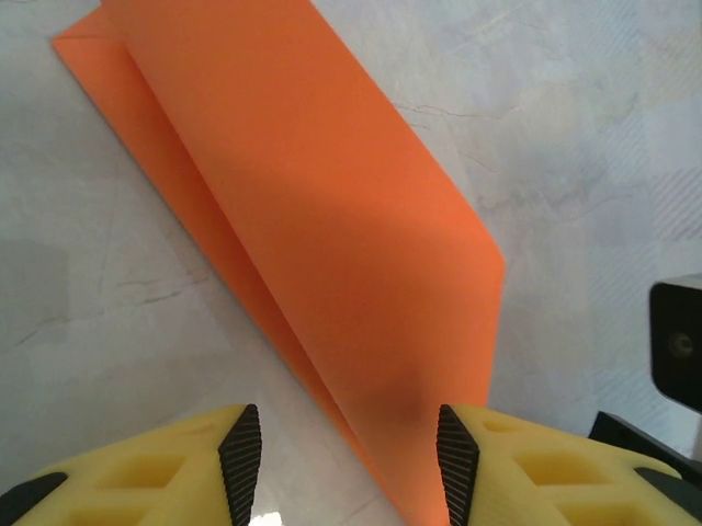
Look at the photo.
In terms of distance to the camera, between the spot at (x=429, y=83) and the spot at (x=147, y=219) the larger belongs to the spot at (x=429, y=83).
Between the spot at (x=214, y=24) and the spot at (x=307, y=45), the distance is 2.9 centimetres.
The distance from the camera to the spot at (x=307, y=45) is 12.5 centimetres.
